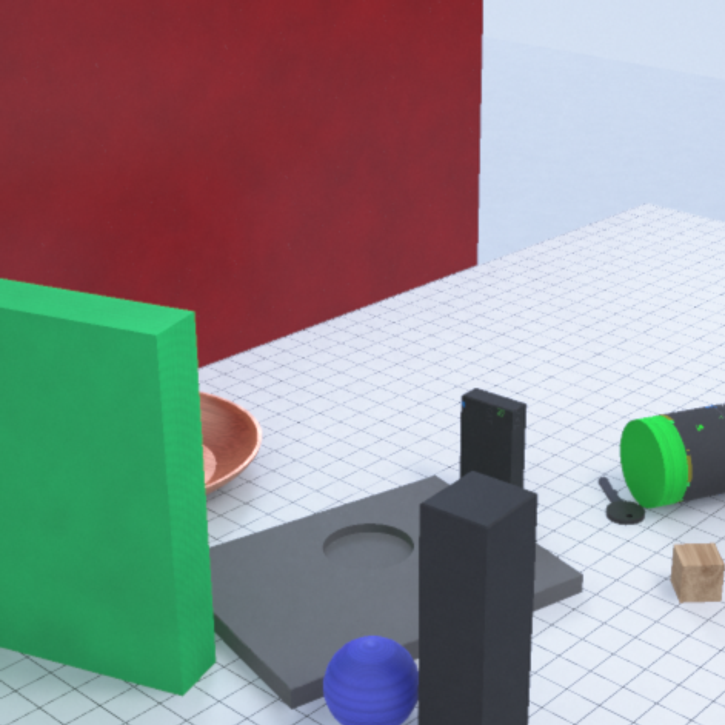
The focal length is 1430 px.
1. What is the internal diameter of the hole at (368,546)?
About 49 millimeters.
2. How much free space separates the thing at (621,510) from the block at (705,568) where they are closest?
About 60 millimeters.
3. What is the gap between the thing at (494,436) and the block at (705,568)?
About 112 millimeters.
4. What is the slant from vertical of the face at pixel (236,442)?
About 61°.
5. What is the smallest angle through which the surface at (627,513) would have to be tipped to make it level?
About 3°.
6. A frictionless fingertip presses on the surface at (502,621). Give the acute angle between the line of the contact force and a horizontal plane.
About 0°.
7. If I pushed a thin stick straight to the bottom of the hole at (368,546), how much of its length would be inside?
About 6 millimeters.
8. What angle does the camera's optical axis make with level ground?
About 23°.
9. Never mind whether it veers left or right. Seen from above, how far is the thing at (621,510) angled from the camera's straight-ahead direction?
About 18°.
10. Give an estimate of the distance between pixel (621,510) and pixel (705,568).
About 98 millimeters.
